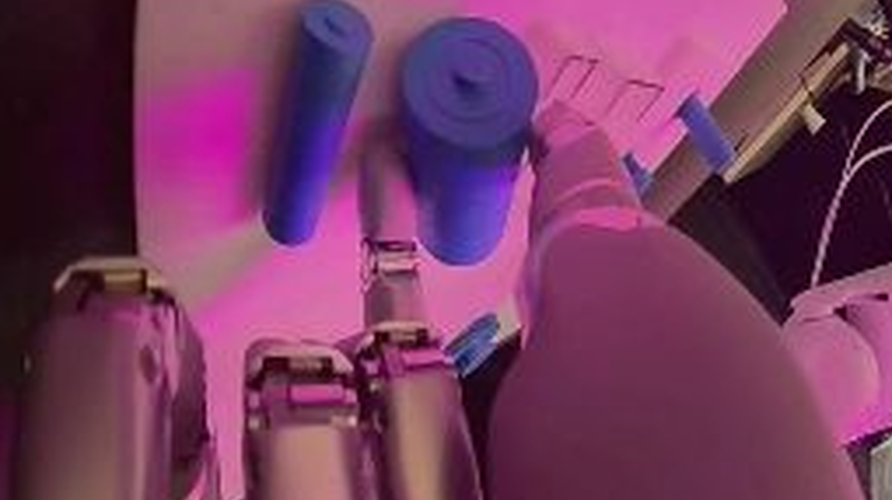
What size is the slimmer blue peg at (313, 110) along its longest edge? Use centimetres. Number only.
4.6
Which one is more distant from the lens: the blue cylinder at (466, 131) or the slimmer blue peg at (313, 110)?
blue cylinder
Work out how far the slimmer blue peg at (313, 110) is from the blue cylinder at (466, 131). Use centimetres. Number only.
3.7
